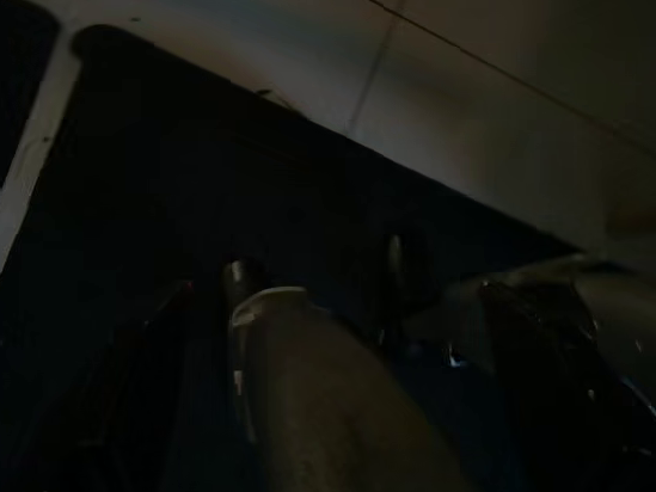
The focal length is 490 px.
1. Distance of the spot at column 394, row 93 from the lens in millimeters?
675mm
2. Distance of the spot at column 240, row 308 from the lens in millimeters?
299mm
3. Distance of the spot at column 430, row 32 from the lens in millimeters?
686mm
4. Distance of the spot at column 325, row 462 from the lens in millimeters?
123mm
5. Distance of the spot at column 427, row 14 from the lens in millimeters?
679mm
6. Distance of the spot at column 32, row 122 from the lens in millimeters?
560mm
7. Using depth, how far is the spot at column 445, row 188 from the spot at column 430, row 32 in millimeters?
217mm
